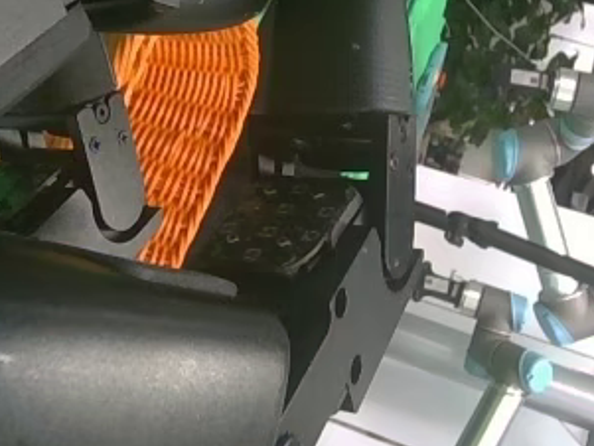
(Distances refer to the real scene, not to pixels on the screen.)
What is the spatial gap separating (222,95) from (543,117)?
4.400 feet

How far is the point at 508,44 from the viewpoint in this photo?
4220 millimetres

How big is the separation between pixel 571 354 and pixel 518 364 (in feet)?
1.21

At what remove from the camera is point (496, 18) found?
431.7 cm

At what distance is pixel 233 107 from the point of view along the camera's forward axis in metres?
0.49

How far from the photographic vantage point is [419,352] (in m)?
1.71

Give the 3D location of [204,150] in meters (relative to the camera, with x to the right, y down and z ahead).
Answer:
(-0.059, -0.046, 0.486)

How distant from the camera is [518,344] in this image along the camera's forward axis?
1.54 m

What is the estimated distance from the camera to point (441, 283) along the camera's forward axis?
159.8 cm

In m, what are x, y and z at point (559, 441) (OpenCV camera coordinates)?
(0.583, 0.482, 1.751)

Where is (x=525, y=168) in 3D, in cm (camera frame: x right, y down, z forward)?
(50.5, -12.1, 168.6)

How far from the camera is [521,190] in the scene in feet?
5.64

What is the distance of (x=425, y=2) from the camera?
1252 millimetres

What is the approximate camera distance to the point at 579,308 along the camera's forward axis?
1714 mm
